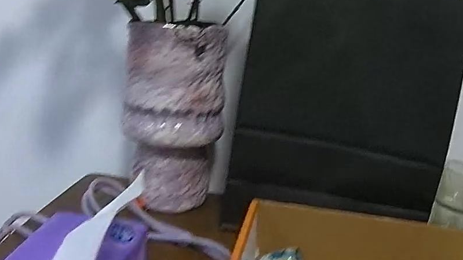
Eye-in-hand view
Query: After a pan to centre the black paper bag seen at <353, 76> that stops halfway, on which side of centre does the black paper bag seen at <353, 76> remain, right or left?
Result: right
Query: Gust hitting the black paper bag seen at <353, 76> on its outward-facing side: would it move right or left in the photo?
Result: left
